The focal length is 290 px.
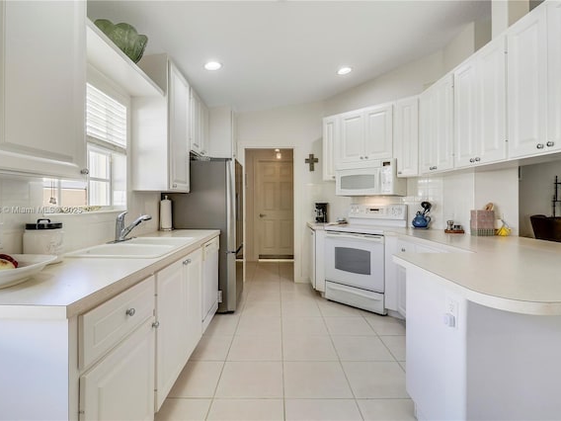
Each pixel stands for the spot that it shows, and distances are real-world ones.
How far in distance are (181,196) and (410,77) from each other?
2.87 metres

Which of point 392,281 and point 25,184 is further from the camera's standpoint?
point 392,281

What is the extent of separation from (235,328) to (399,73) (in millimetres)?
3336

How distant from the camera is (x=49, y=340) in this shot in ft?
2.68

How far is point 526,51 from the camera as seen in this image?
6.04 ft

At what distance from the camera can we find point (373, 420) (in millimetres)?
1598

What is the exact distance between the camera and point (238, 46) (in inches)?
100

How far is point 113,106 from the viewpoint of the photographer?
2.12 meters

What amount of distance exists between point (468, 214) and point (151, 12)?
2.97 m

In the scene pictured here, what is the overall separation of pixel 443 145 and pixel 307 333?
2.08 m

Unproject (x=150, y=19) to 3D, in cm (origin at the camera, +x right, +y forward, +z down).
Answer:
(-91, 202, -133)

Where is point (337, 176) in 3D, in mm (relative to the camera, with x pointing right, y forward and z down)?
(718, 3757, -433)

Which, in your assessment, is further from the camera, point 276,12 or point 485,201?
point 485,201

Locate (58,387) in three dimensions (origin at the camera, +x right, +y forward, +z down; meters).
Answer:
(-0.63, 0.82, 0.51)

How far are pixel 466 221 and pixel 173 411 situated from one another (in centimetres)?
271

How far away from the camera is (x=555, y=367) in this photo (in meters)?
1.17

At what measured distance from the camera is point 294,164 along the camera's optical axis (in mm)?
4384

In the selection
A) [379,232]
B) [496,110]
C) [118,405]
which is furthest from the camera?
[379,232]

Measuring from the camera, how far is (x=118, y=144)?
7.26 feet

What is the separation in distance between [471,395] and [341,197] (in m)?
3.10

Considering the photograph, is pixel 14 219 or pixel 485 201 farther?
pixel 485 201

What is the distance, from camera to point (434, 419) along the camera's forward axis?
135 cm

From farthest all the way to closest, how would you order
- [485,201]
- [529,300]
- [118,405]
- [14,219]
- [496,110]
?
[485,201]
[496,110]
[14,219]
[118,405]
[529,300]
